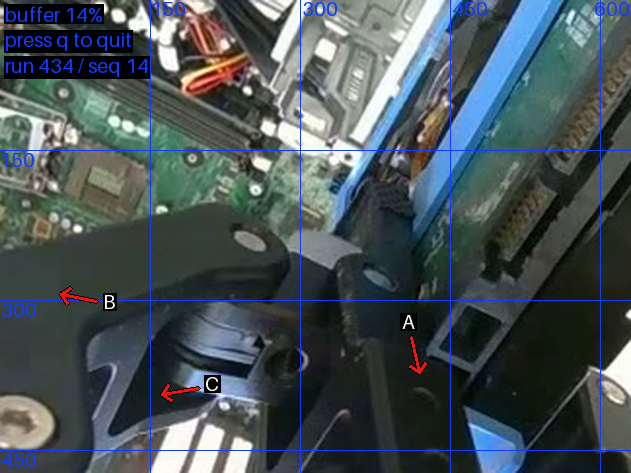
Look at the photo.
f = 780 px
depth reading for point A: 3.6 inches.
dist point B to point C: 1.0 inches.
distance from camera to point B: 3.3 inches.
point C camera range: 4.1 inches.
